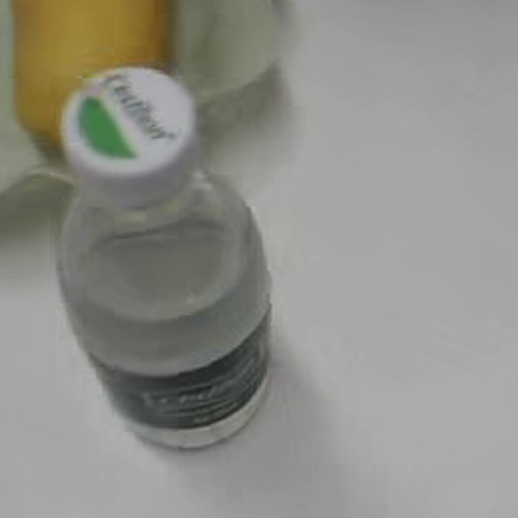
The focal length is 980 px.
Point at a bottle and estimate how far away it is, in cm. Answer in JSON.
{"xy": [163, 272], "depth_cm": 26.8}
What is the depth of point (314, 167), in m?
0.428
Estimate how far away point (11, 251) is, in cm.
40.1
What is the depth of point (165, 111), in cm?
23.2
